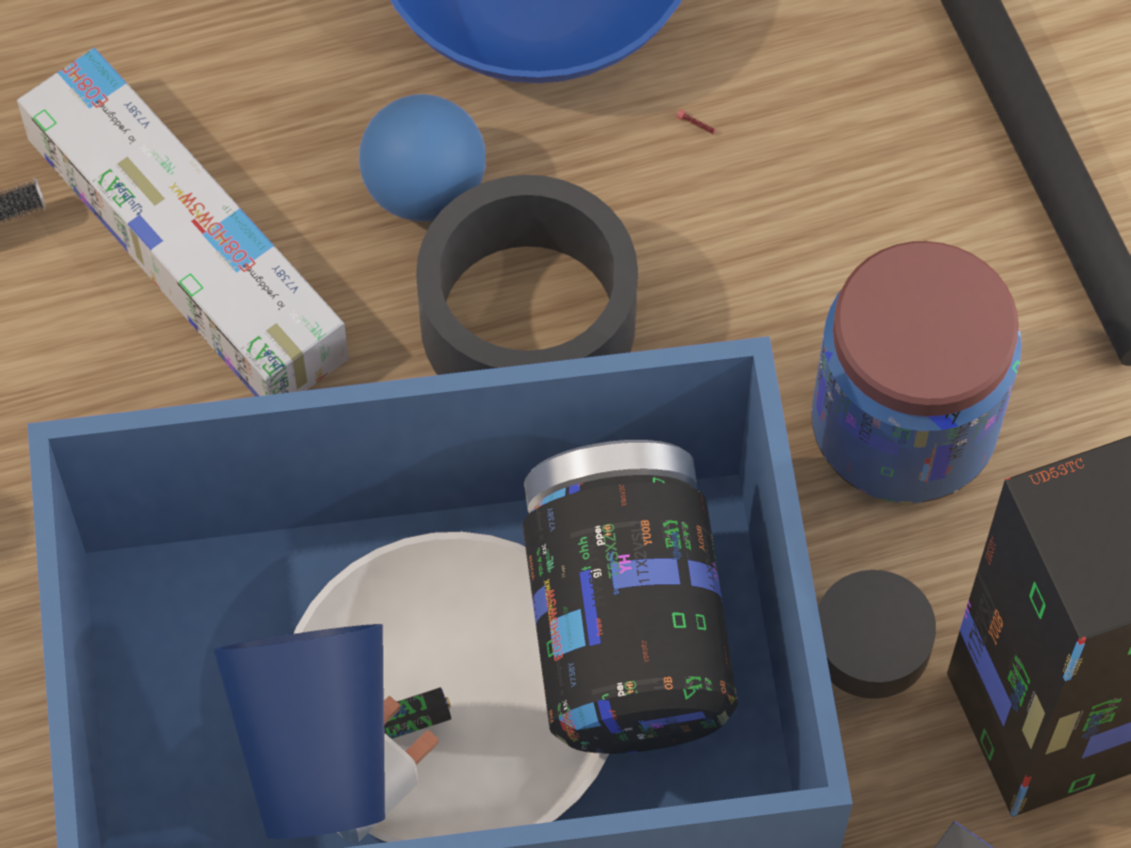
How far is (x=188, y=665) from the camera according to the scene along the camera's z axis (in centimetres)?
141.2

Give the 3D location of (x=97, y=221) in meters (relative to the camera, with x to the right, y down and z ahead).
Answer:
(-0.211, -0.091, 1.505)

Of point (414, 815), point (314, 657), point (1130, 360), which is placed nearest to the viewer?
point (314, 657)

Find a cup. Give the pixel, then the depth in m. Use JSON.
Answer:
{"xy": [311, 726], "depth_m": 1.273}

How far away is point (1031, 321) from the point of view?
148.5 cm

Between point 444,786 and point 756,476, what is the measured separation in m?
0.183

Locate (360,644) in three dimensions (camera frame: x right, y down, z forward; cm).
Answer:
(-7.9, 8.5, 128.0)

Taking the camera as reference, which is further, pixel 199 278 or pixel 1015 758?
pixel 199 278

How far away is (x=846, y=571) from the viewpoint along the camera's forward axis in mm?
1434

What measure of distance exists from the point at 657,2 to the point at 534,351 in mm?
202

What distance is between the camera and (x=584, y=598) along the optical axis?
1313 millimetres

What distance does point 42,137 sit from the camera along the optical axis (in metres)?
1.494

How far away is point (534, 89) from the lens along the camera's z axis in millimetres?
1535

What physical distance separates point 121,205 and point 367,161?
110 mm

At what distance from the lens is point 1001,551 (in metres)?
1.268

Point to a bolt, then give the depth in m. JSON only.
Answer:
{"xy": [695, 122], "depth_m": 1.525}

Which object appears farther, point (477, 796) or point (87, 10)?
point (87, 10)

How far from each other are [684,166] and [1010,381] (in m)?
0.213

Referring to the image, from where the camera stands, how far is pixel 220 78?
1538 millimetres
